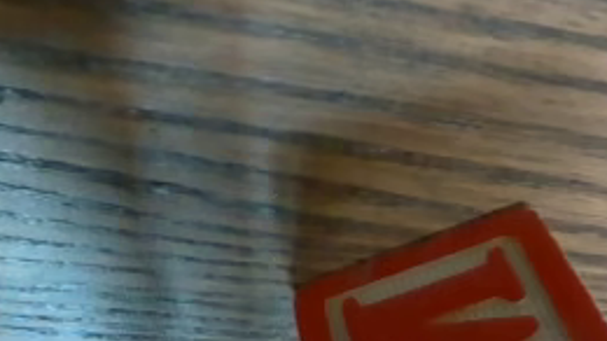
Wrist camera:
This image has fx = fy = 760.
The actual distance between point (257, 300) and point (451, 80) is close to 3.5 cm.
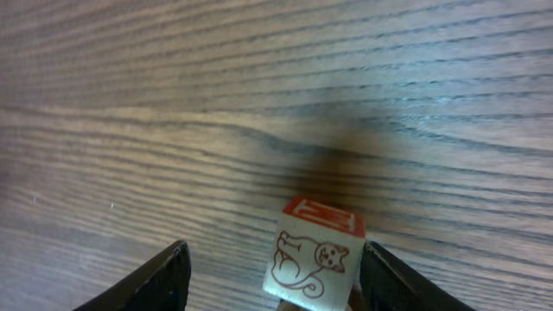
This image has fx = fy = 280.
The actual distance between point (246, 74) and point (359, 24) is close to 5.3 cm.
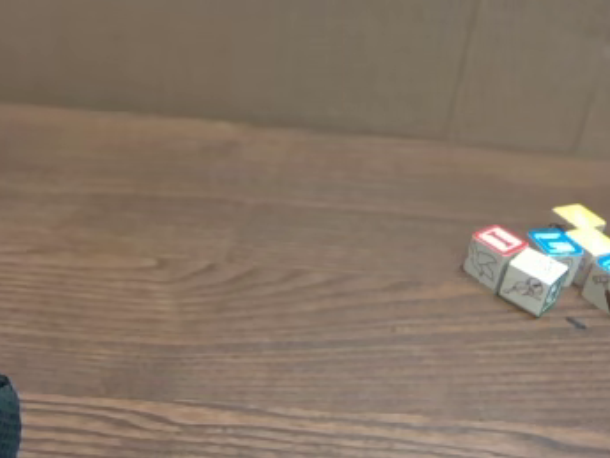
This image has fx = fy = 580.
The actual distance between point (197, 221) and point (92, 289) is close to 10.1 cm.
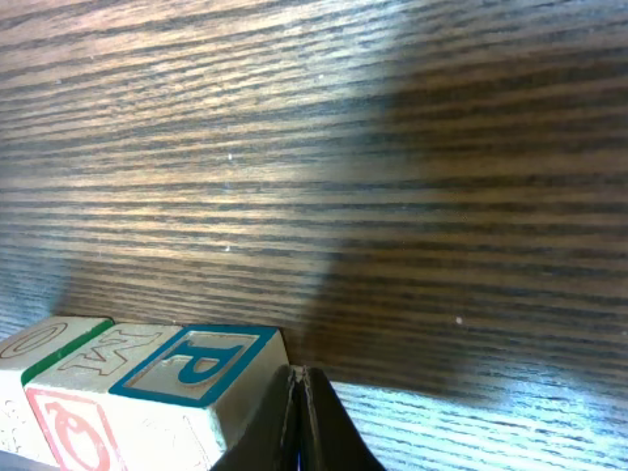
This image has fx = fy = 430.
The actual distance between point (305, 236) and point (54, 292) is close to 9.6 cm.
